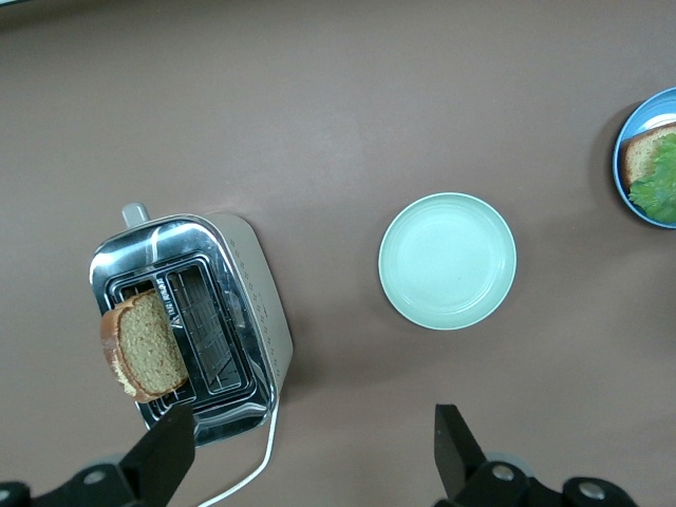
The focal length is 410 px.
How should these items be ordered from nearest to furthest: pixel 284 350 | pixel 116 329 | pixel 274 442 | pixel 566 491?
1. pixel 566 491
2. pixel 116 329
3. pixel 284 350
4. pixel 274 442

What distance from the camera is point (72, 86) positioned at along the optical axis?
575mm

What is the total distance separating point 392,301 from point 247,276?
225 millimetres

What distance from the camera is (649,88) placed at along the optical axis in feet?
1.907

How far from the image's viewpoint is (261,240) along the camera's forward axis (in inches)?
23.70

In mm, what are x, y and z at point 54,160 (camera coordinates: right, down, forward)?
(-415, -142, 587)

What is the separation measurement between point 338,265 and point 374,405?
0.225m

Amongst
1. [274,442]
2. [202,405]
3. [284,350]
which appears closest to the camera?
[202,405]

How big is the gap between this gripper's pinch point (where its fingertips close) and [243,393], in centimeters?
30.4

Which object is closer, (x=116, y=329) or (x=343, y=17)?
(x=116, y=329)

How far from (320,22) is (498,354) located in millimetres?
549

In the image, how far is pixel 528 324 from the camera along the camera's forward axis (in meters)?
0.619

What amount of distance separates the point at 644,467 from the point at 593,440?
0.095m

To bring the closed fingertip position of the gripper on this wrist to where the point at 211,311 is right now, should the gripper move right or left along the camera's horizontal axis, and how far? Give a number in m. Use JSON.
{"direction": "left", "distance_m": 0.132}

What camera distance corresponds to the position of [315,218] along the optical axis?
599 mm

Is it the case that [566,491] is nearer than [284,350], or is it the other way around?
[566,491]

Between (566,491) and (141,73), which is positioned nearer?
(566,491)

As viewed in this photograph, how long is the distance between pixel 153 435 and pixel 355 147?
515 millimetres

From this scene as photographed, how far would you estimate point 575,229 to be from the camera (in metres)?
0.603

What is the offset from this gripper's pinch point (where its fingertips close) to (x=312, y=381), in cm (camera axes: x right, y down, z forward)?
(-3.5, 12.8, 46.3)

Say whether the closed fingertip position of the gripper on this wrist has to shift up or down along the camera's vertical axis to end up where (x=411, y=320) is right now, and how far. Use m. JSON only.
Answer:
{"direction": "down", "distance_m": 0.029}

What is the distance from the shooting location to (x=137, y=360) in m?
0.397

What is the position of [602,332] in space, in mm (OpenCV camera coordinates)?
(400, 113, 621)

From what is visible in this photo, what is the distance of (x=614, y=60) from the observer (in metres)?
0.576

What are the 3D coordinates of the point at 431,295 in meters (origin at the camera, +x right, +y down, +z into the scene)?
(0.134, 0.055, 0.607)

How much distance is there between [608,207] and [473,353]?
0.294 m

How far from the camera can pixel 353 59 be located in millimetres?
574
